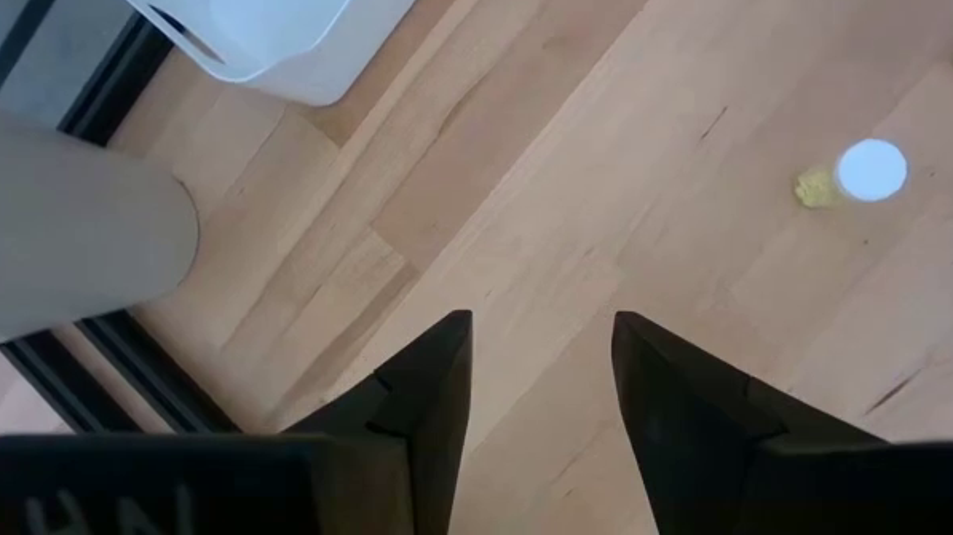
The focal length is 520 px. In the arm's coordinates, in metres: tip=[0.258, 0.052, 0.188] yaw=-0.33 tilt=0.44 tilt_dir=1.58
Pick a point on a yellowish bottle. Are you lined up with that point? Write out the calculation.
Yellowish bottle: pixel (872, 170)
Where the gripper would land: (566, 305)
Offset right in the picture ≈ 0.135 m
Offset up in the picture ≈ 0.061 m
Picture right, in the arm's axes = (cos(yaw), sin(yaw)) = (cos(-0.33), sin(-0.33)) = (0.946, -0.324)
Picture up, in the arm's axes = (-sin(yaw), cos(yaw)) = (0.324, 0.946)
Move = offset right · picture right + offset up · picture up = 0.135 · (0.946, -0.324) + 0.061 · (0.324, 0.946) = (0.147, 0.014) m
New position = tip + move = (0.258, 0.052) + (0.147, 0.014) = (0.405, 0.066) m
Distance to move = √(0.147² + 0.014²) = 0.148 m
Lined up (within 0.02 m)? 0.148 ≥ 0.02, so no
